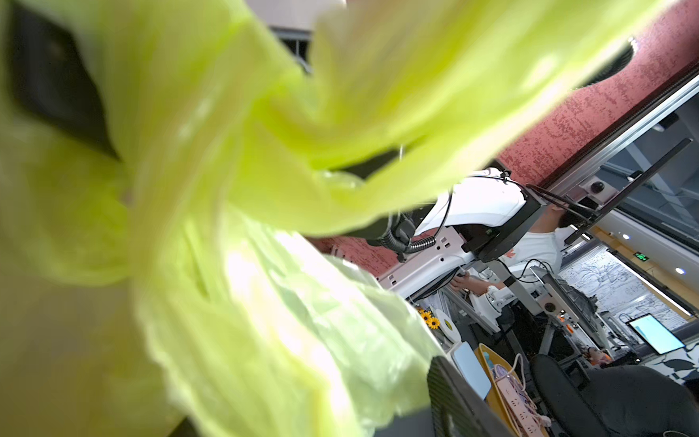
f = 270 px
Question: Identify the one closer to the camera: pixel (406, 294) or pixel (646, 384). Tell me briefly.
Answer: Pretty sure it's pixel (406, 294).

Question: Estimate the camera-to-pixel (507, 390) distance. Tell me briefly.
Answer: 99.1 cm from the camera.

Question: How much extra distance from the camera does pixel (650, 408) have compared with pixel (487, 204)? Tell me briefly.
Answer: Looks like 142.3 cm.

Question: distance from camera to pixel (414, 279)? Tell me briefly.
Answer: Pixel (414, 279) sits about 43.6 cm away.

